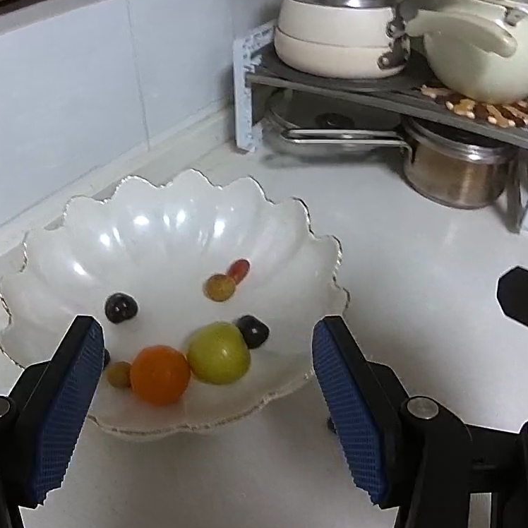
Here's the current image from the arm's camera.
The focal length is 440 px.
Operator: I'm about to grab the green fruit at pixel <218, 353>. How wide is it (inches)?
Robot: 1.7 in, roughly.
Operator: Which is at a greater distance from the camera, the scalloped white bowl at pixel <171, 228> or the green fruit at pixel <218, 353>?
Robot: the scalloped white bowl
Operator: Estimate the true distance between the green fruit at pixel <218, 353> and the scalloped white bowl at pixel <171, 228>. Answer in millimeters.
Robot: It comes to 173 mm.
